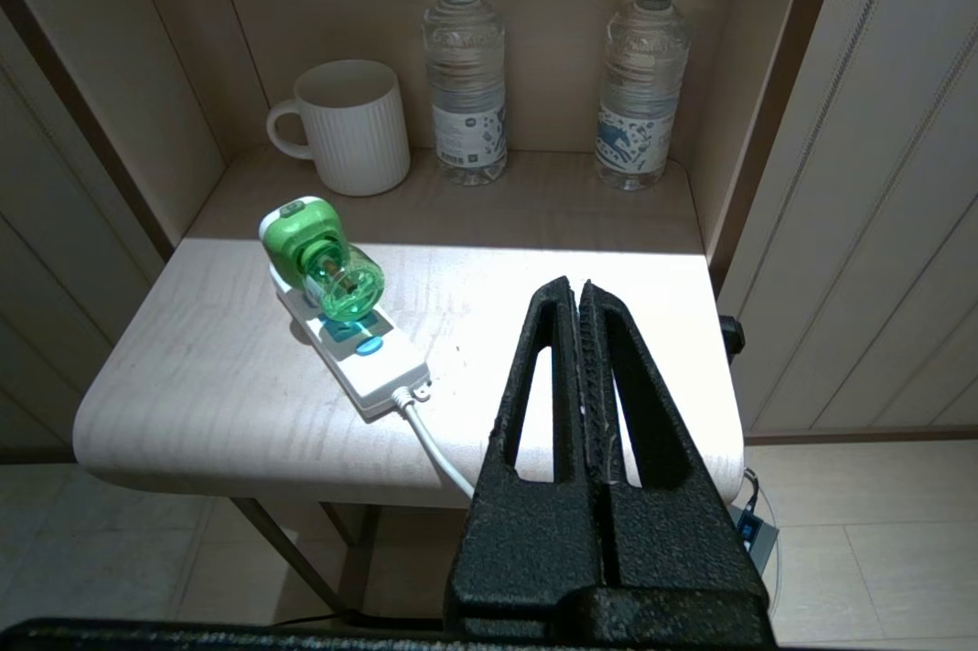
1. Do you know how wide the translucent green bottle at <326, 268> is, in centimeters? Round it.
Roughly 5 cm
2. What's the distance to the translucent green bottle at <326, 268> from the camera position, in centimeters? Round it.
Roughly 41 cm
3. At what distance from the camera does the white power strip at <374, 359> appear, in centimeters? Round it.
Roughly 43 cm
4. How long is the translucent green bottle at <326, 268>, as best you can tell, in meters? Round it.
Roughly 0.09 m
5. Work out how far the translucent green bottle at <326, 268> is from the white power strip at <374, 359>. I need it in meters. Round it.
Roughly 0.07 m
